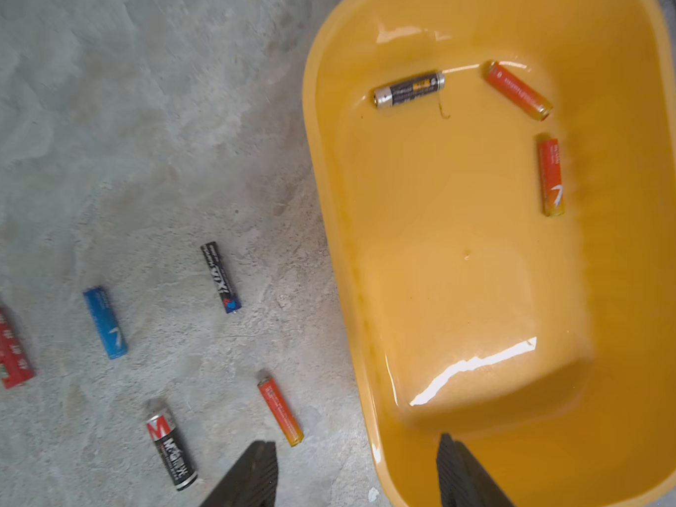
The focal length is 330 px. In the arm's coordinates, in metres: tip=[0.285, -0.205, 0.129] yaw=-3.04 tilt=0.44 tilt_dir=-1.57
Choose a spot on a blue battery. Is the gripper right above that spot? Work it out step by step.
Blue battery: at (96, 295)
Spot straight below the gripper: (352, 339)
Offset right in the image ≈ -0.152 m
Offset up in the image ≈ 0.029 m
Image right, in the arm's axes = (cos(yaw), sin(yaw)) = (cos(-3.04), sin(-3.04)) = (-0.995, -0.101)
Image up, in the arm's axes = (-sin(yaw), cos(yaw)) = (0.101, -0.995)
Move = offset right × image right + offset up × image up = -0.152 × (-0.995, -0.101) + 0.029 × (0.101, -0.995) = (0.154, -0.014) m
Target = tip + move = (0.285, -0.205) + (0.154, -0.014) = (0.439, -0.219) m
Length of the move = √(0.154² + (-0.014)²) = 0.155 m
Lined up (within 0.02 m)? 0.155 ≥ 0.02, so no
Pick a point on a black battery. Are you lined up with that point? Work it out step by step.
Black battery: at (162, 428)
Spot straight below the gripper: (352, 339)
Offset right in the image ≈ -0.114 m
Offset up in the image ≈ -0.047 m
Image right, in the arm's axes = (cos(yaw), sin(yaw)) = (cos(-3.04), sin(-3.04)) = (-0.995, -0.101)
Image up, in the arm's axes = (-sin(yaw), cos(yaw)) = (0.101, -0.995)
Move = offset right × image right + offset up × image up = -0.114 × (-0.995, -0.101) + (-0.047) × (0.101, -0.995) = (0.109, 0.058) m
Target = tip + move = (0.285, -0.205) + (0.109, 0.058) = (0.394, -0.147) m
Length of the move = √(0.109² + 0.058²) = 0.123 m
Lined up (within 0.02 m)? 0.123 ≥ 0.02, so no
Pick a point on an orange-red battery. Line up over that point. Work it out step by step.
Orange-red battery: at (268, 387)
Spot straight below the gripper: (352, 339)
Offset right in the image ≈ -0.052 m
Offset up in the image ≈ -0.025 m
Image right, in the arm's axes = (cos(yaw), sin(yaw)) = (cos(-3.04), sin(-3.04)) = (-0.995, -0.101)
Image up, in the arm's axes = (-sin(yaw), cos(yaw)) = (0.101, -0.995)
Move = offset right × image right + offset up × image up = -0.052 × (-0.995, -0.101) + (-0.025) × (0.101, -0.995) = (0.049, 0.030) m
Target = tip + move = (0.285, -0.205) + (0.049, 0.030) = (0.334, -0.175) m
Length of the move = √(0.049² + 0.030²) = 0.057 m
Lined up before moving (within 0.02 m)? 0.057 ≥ 0.02, so no
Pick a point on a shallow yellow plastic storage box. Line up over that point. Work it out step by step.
Shallow yellow plastic storage box: at (526, 326)
Spot straight below the gripper: (352, 339)
Offset right in the image ≈ 0.111 m
Offset up in the image ≈ 0.007 m
Image right, in the arm's axes = (cos(yaw), sin(yaw)) = (cos(-3.04), sin(-3.04)) = (-0.995, -0.101)
Image up, in the arm's axes = (-sin(yaw), cos(yaw)) = (0.101, -0.995)
Move = offset right × image right + offset up × image up = 0.111 × (-0.995, -0.101) + 0.007 × (0.101, -0.995) = (-0.110, -0.018) m
Target = tip + move = (0.285, -0.205) + (-0.110, -0.018) = (0.175, -0.223) m
Length of the move = √((-0.110)² + (-0.018)²) = 0.111 m
Lined up before moving (within 0.02 m)? 0.111 ≥ 0.02, so no
